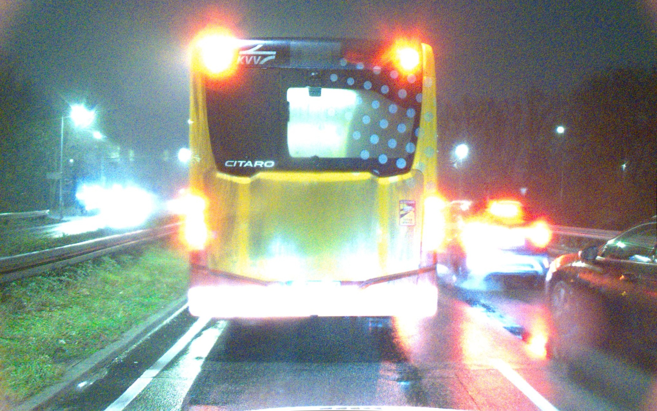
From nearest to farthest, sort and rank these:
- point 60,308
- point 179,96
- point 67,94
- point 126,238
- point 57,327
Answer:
point 179,96 < point 57,327 < point 60,308 < point 126,238 < point 67,94

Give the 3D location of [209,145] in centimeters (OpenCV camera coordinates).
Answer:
(-120, -52, 534)

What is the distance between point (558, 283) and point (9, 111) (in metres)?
37.6

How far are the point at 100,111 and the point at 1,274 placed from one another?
66.3 meters

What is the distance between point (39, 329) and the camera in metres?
5.89

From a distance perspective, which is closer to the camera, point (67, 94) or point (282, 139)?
point (282, 139)

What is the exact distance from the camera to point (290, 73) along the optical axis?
17.6ft

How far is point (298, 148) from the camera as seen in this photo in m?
5.35

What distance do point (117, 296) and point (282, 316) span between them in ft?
12.1

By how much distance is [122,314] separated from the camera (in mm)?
6735

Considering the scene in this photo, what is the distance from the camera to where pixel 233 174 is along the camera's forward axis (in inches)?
216

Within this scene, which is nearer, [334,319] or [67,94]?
[334,319]

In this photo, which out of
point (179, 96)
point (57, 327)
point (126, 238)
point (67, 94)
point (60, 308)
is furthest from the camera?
point (67, 94)

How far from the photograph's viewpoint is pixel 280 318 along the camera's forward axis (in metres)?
5.30

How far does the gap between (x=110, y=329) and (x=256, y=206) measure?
91.3 inches

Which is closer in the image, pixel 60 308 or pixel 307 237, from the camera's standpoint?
pixel 307 237

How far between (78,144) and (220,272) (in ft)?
173

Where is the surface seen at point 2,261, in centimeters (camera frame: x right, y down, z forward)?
(-388, 66, 647)

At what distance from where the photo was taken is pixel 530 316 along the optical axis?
303 inches

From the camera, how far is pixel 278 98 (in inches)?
210

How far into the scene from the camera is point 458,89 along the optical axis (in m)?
5.28

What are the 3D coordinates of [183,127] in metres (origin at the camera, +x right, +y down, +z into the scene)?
(-1.42, -0.67, 5.21)

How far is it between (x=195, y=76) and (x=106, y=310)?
128 inches
